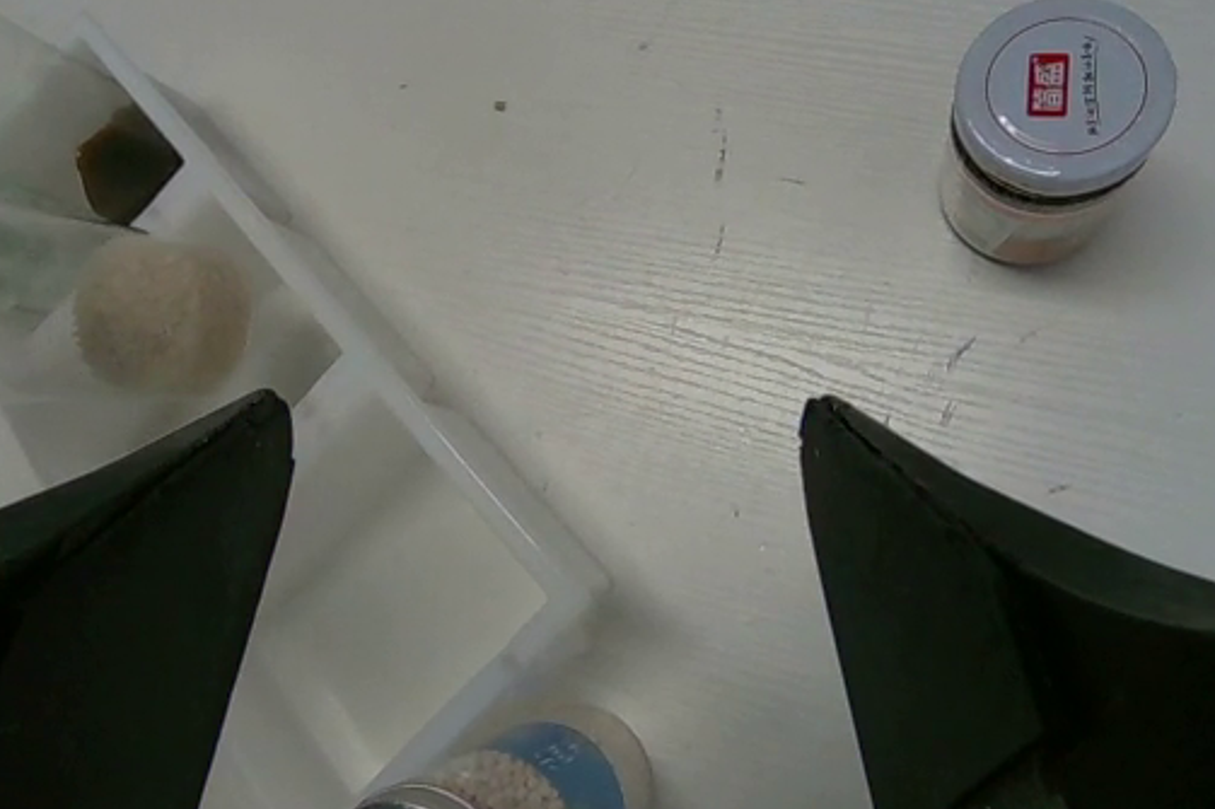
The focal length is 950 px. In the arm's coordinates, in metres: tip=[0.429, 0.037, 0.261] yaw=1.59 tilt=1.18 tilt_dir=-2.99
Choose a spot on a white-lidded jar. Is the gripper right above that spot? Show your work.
White-lidded jar: at (1054, 126)
Where the gripper would land: (760, 513)
Error right in the image: about 0.106 m
Error up in the image: about 0.106 m
Image right, in the arm's axes = (cos(yaw), sin(yaw)) = (cos(1.59), sin(1.59)) = (-0.019, 1.000)
Image up, in the arm's axes = (-sin(yaw), cos(yaw)) = (-1.000, -0.019)
Move = error right * image right + error up * image up = 0.106 * (-0.019, 1.000) + 0.106 * (-1.000, -0.019) = (-0.108, 0.104) m
Goal = tip + move = (0.429, 0.037) + (-0.108, 0.104) = (0.321, 0.141) m
Distance to move = sqrt((-0.108)^2 + 0.104^2) = 0.150 m
Lined up (within 0.02 m)? 0.150 >= 0.02, so no
